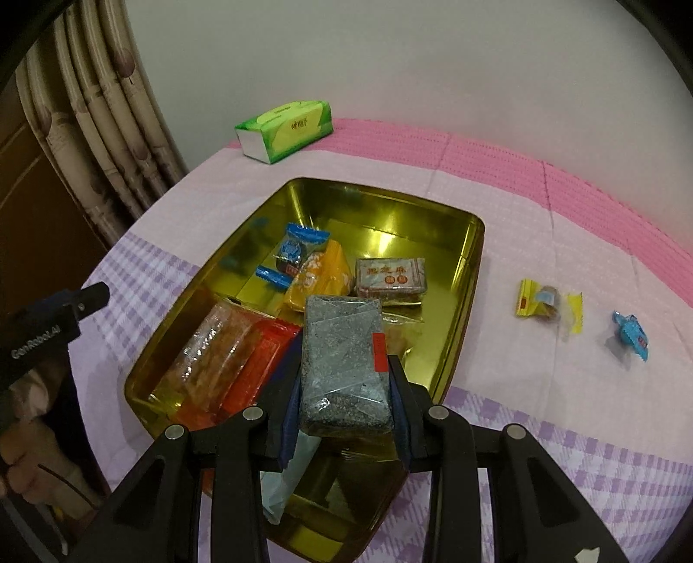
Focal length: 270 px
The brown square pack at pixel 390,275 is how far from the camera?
223 millimeters

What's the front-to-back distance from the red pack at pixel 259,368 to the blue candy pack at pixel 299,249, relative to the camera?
57 millimeters

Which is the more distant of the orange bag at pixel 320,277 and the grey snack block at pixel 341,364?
The orange bag

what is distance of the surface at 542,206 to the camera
284 millimeters

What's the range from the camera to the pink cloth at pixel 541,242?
254 millimeters

